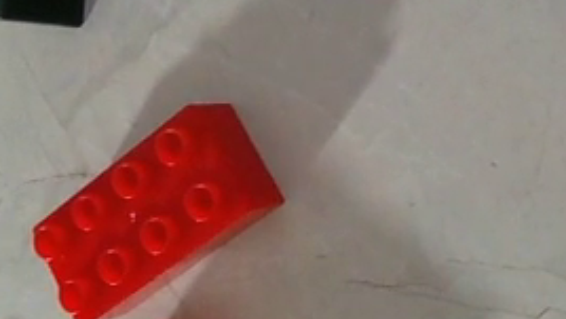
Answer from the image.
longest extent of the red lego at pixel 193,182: 7 cm
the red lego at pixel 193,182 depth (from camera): 21 cm
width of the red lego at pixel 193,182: 3 cm
